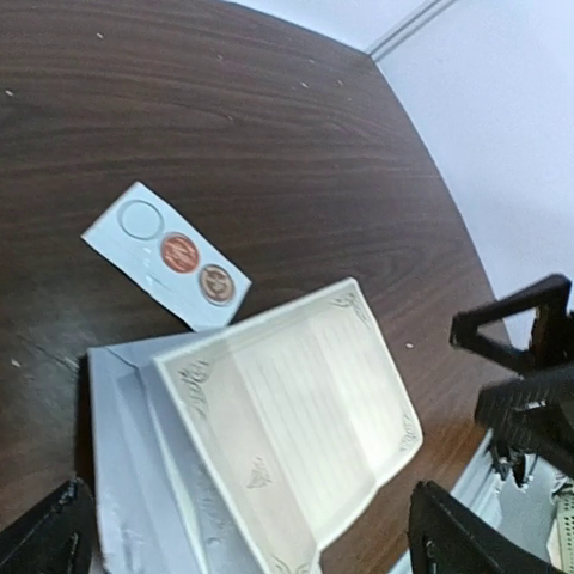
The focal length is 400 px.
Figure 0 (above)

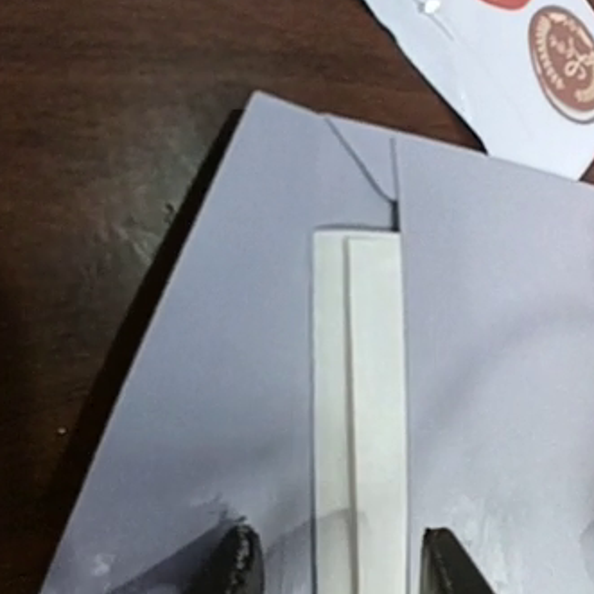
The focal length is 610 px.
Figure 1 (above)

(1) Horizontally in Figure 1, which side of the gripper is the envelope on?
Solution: right
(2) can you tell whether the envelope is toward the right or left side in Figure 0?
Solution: left
